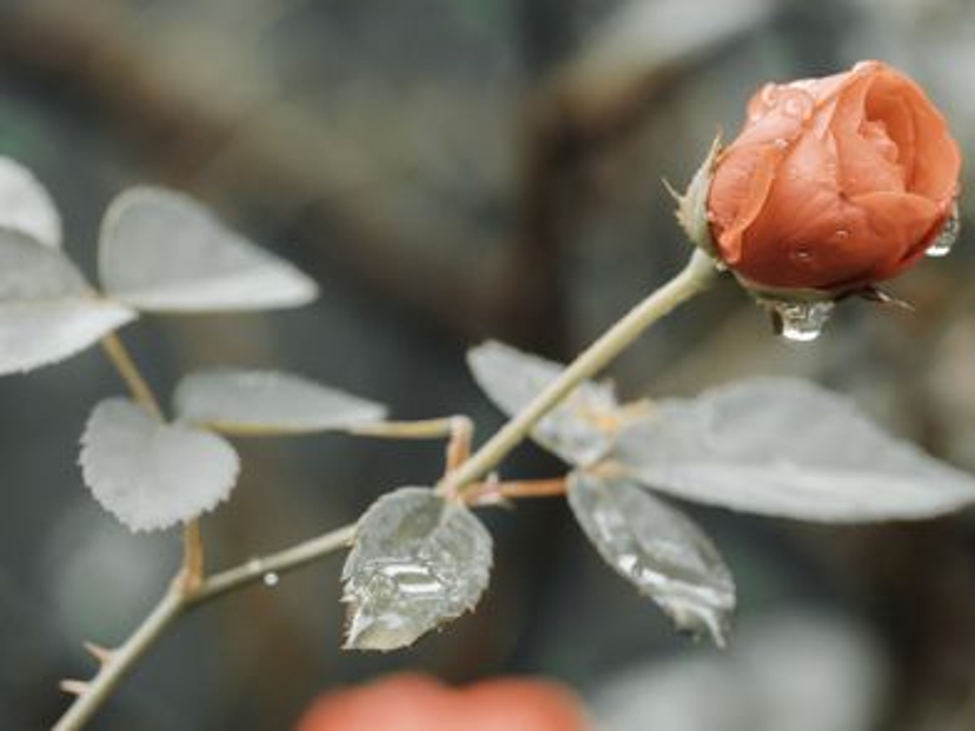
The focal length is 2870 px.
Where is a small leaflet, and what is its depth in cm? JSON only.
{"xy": [789, 458], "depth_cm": 36.8}
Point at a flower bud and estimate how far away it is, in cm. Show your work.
Pixel: (829, 185)
Endpoints: (705, 247), (946, 128)
Size in the image = √((946 - 705)² + (247 - 128)²) = 269 px
Real size ≈ 3.1 cm
Depth = focal length · real size / size in the image = 2870 · 3.1 / 269 = 33.1 cm
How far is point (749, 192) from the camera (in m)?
0.332
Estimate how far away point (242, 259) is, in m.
0.391
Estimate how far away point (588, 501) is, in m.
0.352
